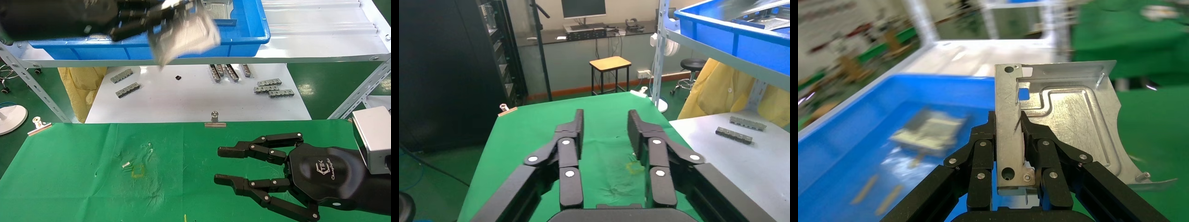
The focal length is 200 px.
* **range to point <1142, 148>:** 544 millimetres.
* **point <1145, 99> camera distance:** 677 millimetres.
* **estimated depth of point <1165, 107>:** 629 millimetres.
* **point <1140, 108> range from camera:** 653 millimetres.
